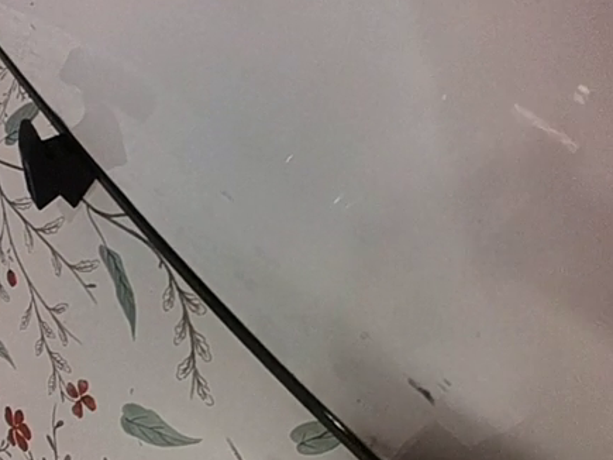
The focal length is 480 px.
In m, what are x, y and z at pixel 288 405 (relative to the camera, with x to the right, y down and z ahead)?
(-0.005, 0.050, 0.130)

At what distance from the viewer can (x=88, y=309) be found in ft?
0.522

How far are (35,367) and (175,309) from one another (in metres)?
0.075

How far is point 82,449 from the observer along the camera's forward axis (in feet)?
0.500

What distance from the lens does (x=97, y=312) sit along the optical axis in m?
0.157

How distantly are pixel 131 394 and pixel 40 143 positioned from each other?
3.51 inches

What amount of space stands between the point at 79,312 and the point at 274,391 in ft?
0.265

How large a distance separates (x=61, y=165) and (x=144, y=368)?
7.5 centimetres

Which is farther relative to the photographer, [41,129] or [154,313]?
[41,129]

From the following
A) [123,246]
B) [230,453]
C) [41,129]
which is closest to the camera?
[230,453]

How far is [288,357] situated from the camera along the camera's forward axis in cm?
12.9

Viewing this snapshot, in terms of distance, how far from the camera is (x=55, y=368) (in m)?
0.161

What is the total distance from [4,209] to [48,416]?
0.092m

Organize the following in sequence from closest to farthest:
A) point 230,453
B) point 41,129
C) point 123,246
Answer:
point 230,453 < point 123,246 < point 41,129

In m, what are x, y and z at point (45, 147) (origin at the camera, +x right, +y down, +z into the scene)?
(-0.086, -0.028, 0.142)

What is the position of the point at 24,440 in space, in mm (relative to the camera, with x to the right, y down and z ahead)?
(-118, 86, 163)

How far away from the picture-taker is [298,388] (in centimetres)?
13.0

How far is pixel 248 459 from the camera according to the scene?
132 millimetres

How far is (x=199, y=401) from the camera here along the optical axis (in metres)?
0.139

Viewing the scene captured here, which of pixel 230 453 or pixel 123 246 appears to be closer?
pixel 230 453

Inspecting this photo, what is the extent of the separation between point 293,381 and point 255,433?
2.1 centimetres

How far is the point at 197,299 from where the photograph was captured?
14.5 centimetres
